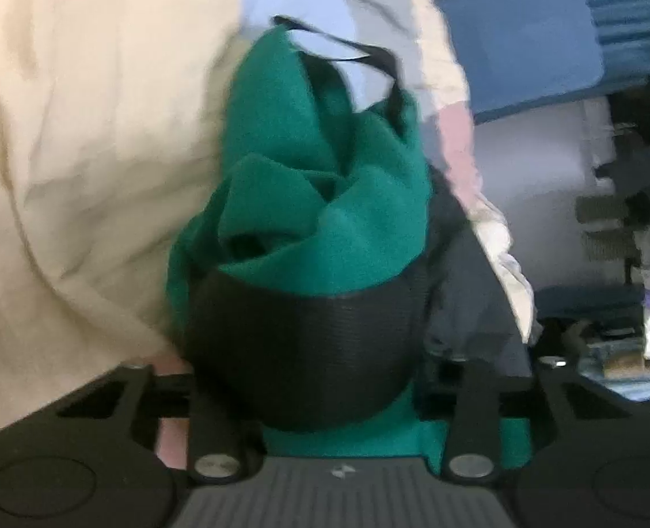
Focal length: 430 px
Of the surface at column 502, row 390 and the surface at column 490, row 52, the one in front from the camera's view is the surface at column 502, row 390.
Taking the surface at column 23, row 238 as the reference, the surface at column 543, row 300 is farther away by 230.1 cm.
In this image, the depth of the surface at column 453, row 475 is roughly 5.8 cm.
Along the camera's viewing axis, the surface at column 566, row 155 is 199.0 cm out.
